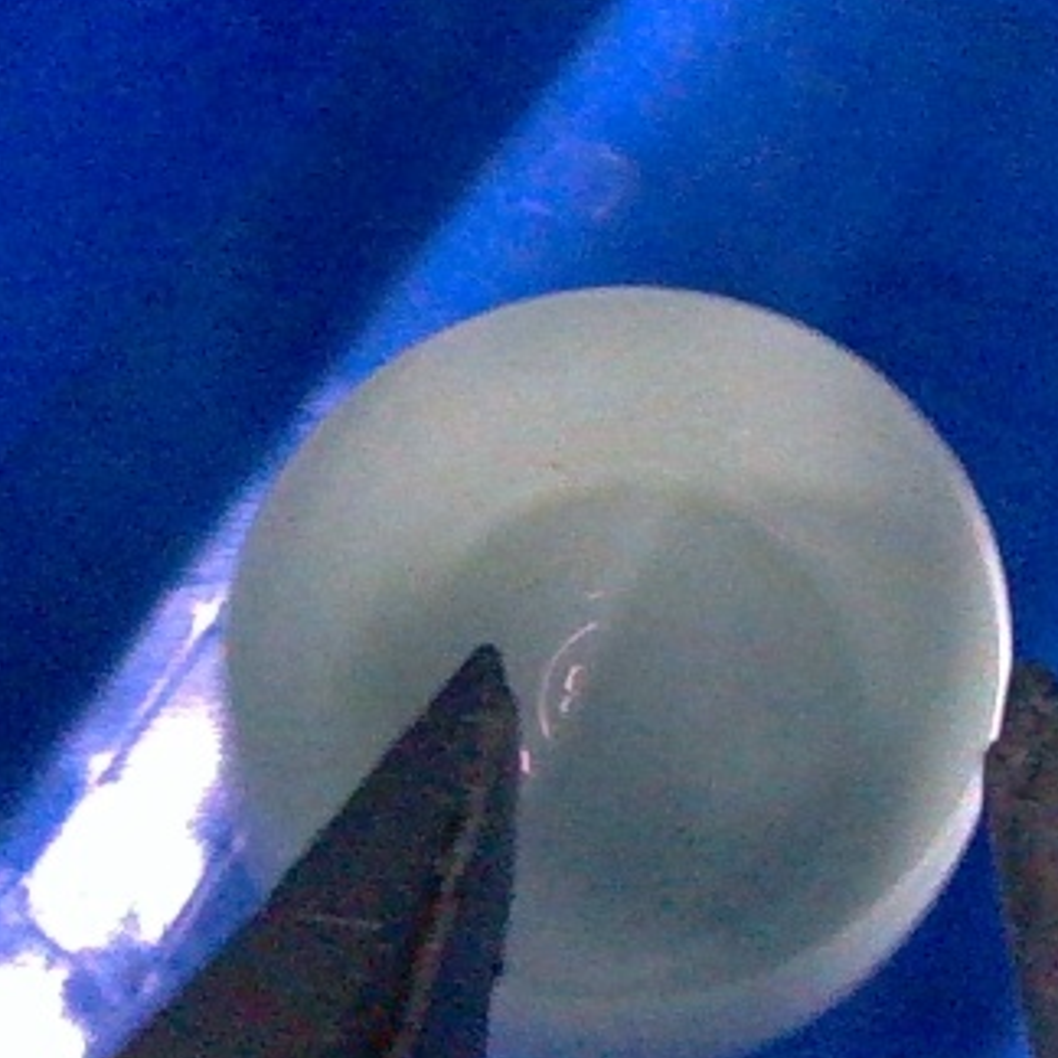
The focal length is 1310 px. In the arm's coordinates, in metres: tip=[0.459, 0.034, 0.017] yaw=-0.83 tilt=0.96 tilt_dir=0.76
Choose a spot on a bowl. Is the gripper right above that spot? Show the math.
Bowl: pixel (723, 556)
Where the gripper would land: (713, 851)
Offset right in the image: about 0.002 m
Offset up in the image: about 0.051 m
Image right, in the arm's axes = (cos(yaw), sin(yaw)) = (cos(-0.83), sin(-0.83)) = (0.675, -0.738)
Image up, in the arm's axes = (-sin(yaw), cos(yaw)) = (0.738, 0.675)
Move = offset right * image right + offset up * image up = 0.002 * (0.675, -0.738) + 0.051 * (0.738, 0.675) = (0.039, 0.033) m
Target = tip + move = (0.459, 0.034) + (0.039, 0.033) = (0.498, 0.067) m
Distance to move = sqrt(0.039^2 + 0.033^2) = 0.051 m
Lined up (within 0.02 m)? 0.051 >= 0.02, so no
